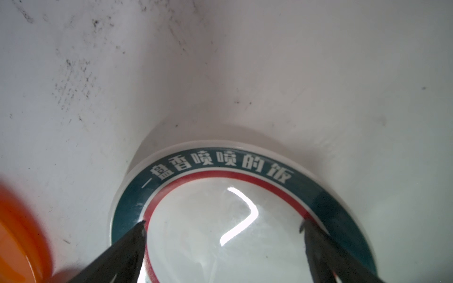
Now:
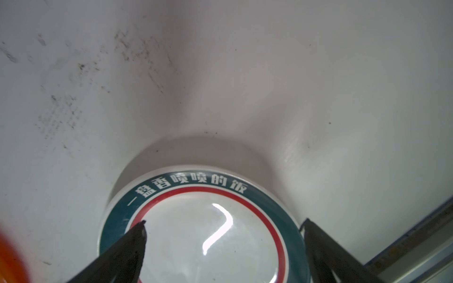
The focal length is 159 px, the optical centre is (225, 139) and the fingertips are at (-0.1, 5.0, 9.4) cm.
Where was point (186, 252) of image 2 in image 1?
[205, 248]
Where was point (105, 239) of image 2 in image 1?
[117, 224]
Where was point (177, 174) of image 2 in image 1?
[200, 153]
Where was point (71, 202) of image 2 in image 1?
[87, 180]
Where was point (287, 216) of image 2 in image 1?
[343, 215]
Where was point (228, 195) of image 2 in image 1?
[262, 185]
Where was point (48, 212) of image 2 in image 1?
[65, 189]
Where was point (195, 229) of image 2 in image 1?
[217, 222]
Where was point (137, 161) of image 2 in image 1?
[153, 135]
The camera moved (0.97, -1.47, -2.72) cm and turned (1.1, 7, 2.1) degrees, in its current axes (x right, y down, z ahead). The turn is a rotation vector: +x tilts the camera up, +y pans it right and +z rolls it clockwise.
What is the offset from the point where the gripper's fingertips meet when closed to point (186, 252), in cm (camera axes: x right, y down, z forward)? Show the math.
Match in image 1: (205, 248)
Lens distortion: small
Without the rotation = (205, 248) rotated by (-1.1, -7, -2.1) degrees = (189, 256)
Parallax in y = 256 - 252 = 4 px, too small to triangulate
Depth ≈ 15.2 cm
Right of the camera ≈ -3.8 cm
Down from the camera ≈ 10.2 cm
Offset = (right, down, depth) - fingertips = (-3.8, 10.2, 15.2) - (-0.1, 5.0, 9.4) = (-3.7, 5.2, 5.8) cm
Between the fingers? no
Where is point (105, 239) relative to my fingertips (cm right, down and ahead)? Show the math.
Match in image 1: (117, 224)
Lens distortion: small
Without the rotation = (117, 224) rotated by (-1.1, -7, -2.1) degrees = (88, 241)
Parallax in x = 88 - 105 = -17 px
Pixels from centre = 88 - 225 = -137 px
Depth = (focal length * move right - pixels from centre * move ahead) / parallax = (159 * 0.97 - (-137) * (-2.72)) / (-17) = (154.23 - 372.64) / (-17) = -218.41 / (-17) = 12.8 cm
Right of the camera ≈ -9.7 cm
Down from the camera ≈ 7.5 cm
Offset = (right, down, depth) - fingertips = (-9.7, 7.5, 12.8) - (-0.1, 5.0, 9.4) = (-9.6, 2.5, 3.4) cm
Between the fingers? no
